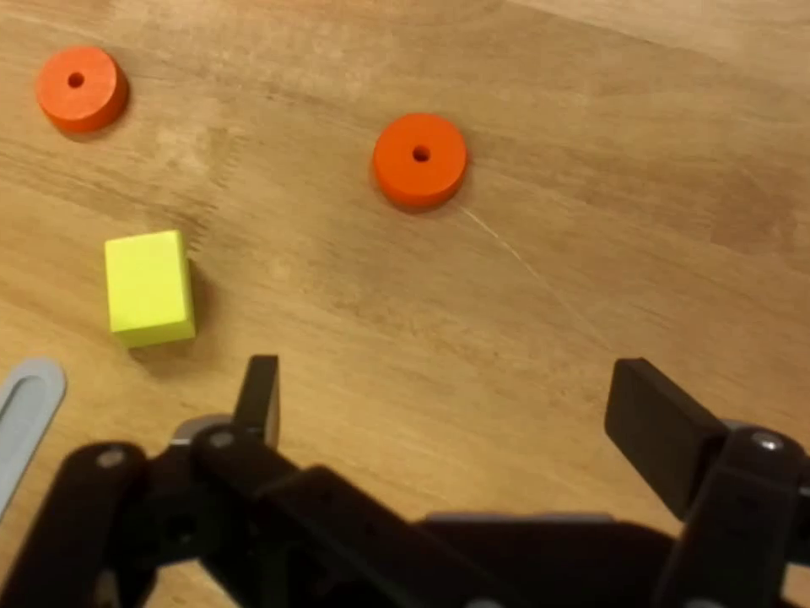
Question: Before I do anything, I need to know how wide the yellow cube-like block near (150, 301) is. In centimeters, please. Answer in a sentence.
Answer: From the image, the width of the yellow cube-like block near (150, 301) is estimated at 2.9 centimeters.

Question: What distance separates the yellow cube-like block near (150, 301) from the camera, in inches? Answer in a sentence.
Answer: The estimated depth of the yellow cube-like block near (150, 301) from the camera is 8.5 inches.

